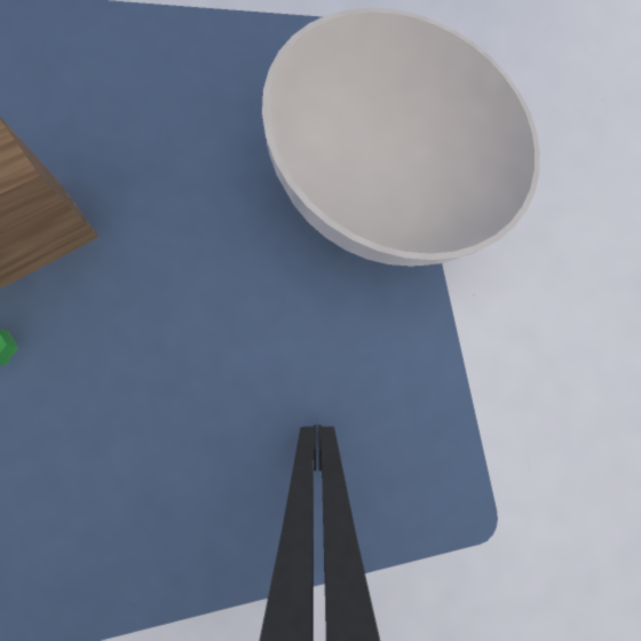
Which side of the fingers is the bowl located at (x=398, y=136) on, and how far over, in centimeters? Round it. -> right: 5 centimeters
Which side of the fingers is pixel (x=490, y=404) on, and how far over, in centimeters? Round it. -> right: 10 centimeters
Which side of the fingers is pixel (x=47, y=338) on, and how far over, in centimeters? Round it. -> left: 13 centimeters
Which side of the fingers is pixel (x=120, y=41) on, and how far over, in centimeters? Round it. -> left: 12 centimeters
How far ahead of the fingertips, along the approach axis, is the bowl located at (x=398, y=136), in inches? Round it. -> 4 inches
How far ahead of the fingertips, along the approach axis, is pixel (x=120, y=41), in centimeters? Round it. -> 11 centimeters
